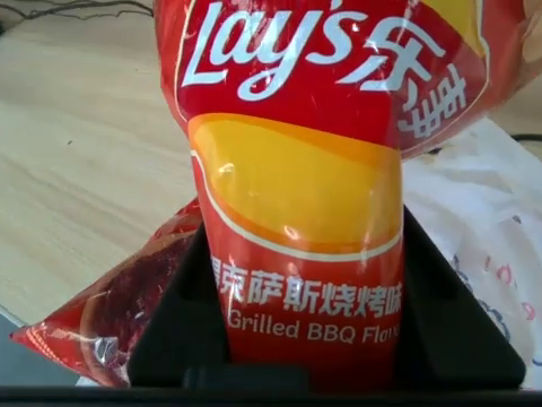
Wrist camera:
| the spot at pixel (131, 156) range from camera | 435 millimetres |
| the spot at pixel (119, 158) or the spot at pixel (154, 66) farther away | the spot at pixel (154, 66) |
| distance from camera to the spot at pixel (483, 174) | 223 millimetres |
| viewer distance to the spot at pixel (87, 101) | 521 millimetres |
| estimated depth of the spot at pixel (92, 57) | 595 millimetres |
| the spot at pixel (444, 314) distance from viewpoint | 74 millimetres |
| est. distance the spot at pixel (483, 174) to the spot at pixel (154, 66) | 475 millimetres |
